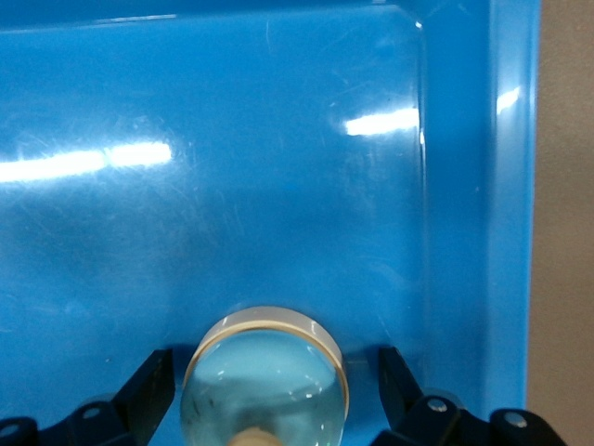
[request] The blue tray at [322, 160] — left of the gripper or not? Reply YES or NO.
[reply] NO.
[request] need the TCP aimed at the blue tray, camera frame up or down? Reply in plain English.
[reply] In this camera frame, the fingers aim at the blue tray once they move up.
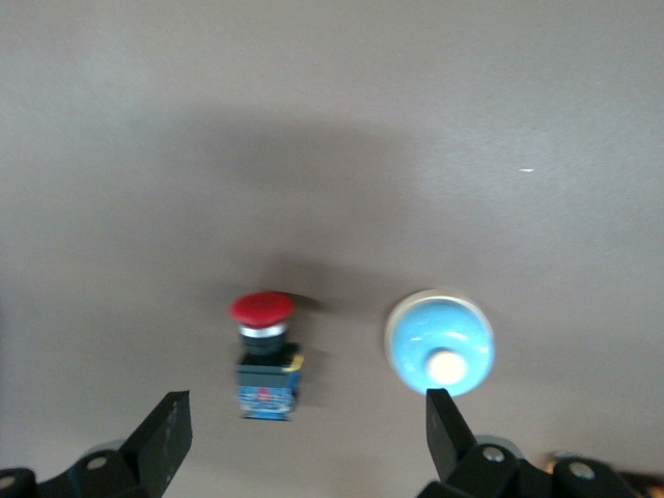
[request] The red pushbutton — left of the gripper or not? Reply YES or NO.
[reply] YES.
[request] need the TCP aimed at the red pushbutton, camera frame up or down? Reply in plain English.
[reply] In this camera frame, the fingers aim at the red pushbutton once they move up.
